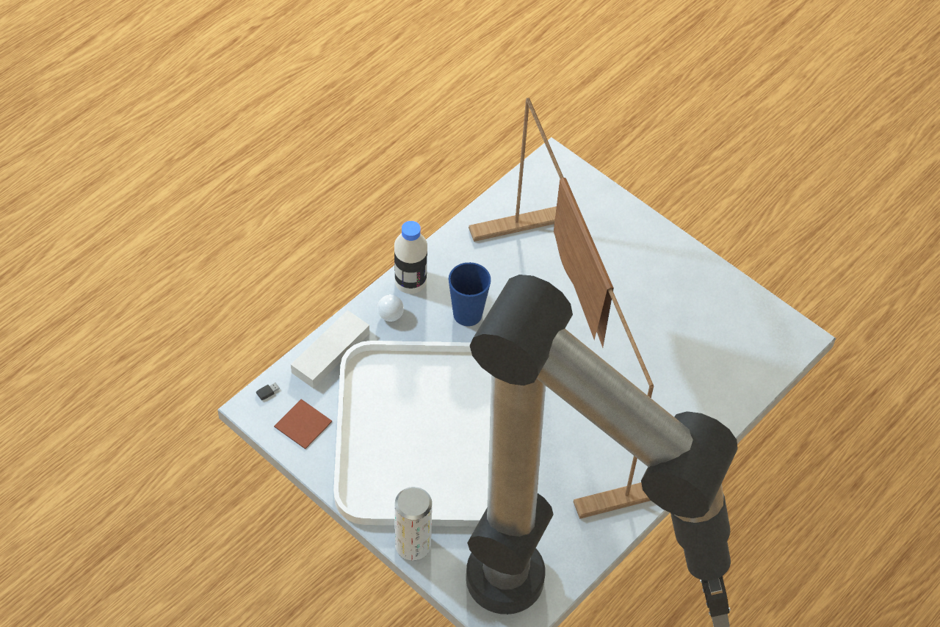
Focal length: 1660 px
Need depth of the bottle at column 410, row 259 from the camera. Give it in centimetres. Round it. Don't use digits.
Answer: Two hundred sixty-five centimetres.
Less than 100 centimetres between the lens and the block at column 329, row 349? Reply YES or NO.
Answer: NO.
Which has the larger distance to the camera, pixel column 892, row 40 or the ball at column 390, row 307?
Answer: Pixel column 892, row 40.
How much further from the lens than the tile at column 302, row 423 is pixel column 888, row 418, in centimetres? Round it. Don't use digits.
Answer: Eighty-seven centimetres.
